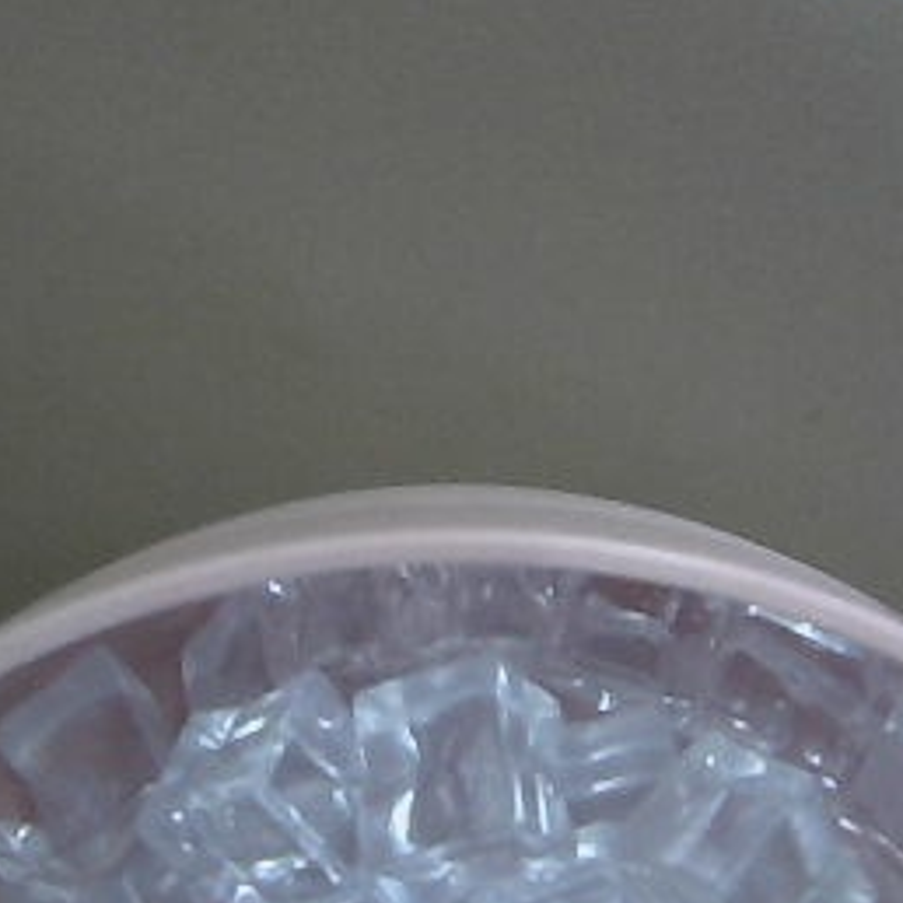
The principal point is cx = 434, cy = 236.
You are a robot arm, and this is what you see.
(1) Find the ice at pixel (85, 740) in the camera frame (x forward, y left, z up) and report its coordinates in inches.
Solution: (8.7, 1.9, -2.7)
